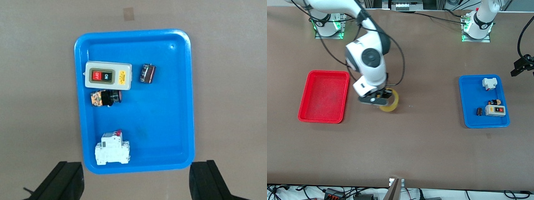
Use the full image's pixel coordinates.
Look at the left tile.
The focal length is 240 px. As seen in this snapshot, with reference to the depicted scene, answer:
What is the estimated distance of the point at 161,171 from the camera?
62.1 centimetres

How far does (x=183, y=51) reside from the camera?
54.1 cm

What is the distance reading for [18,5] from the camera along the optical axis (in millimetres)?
563

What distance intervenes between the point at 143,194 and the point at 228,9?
0.502m

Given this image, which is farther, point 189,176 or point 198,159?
point 198,159

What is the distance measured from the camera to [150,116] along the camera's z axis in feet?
1.955

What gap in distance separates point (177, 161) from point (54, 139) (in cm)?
30.6

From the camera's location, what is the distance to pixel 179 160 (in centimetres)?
59.2

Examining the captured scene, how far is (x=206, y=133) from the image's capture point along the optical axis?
0.598 m

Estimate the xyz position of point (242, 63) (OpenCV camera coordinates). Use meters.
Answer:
(0.265, -0.086, 0.563)

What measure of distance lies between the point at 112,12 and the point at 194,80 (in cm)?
25.2

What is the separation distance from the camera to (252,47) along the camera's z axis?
554 mm

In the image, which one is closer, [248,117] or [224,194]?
[224,194]

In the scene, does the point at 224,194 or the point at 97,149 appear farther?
the point at 97,149

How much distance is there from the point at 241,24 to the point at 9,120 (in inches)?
23.88

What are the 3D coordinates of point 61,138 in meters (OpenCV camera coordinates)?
(-0.175, 0.094, 0.617)

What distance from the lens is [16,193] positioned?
25.52 inches

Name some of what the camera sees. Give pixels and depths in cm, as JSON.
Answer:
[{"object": "blue tray", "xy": [169, 118], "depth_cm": 59.4}]
